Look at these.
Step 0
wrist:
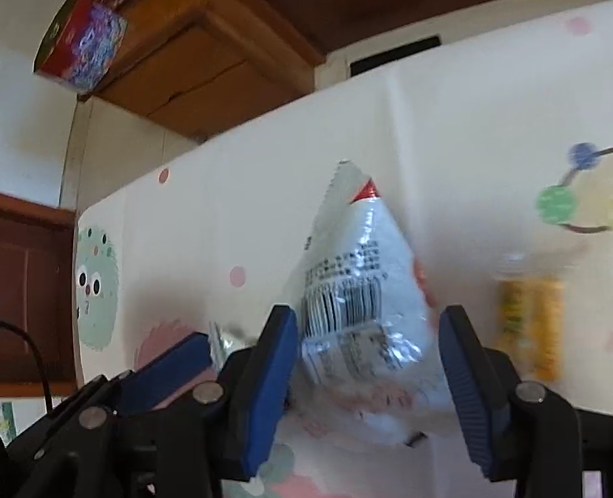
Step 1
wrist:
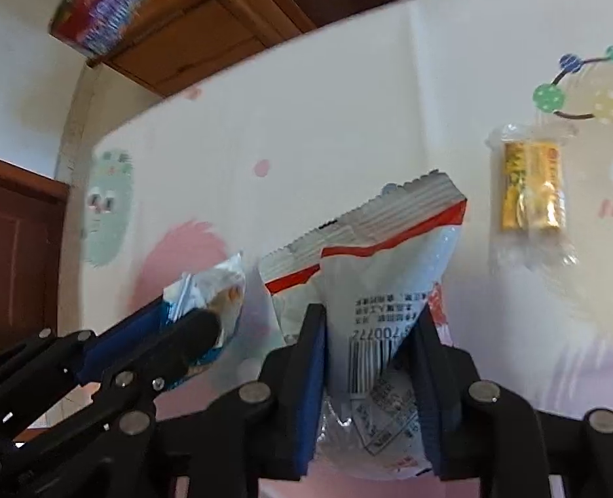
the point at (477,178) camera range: 18.3 cm
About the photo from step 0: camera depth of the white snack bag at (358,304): 12.8 cm
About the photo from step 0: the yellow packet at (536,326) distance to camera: 12.9 cm
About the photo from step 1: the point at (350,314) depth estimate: 11.2 cm
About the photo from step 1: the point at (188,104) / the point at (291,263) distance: 22.7 cm
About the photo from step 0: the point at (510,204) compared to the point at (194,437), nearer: the point at (194,437)
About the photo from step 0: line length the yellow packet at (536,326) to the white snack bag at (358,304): 6.8 cm
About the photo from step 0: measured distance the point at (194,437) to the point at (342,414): 7.1 cm
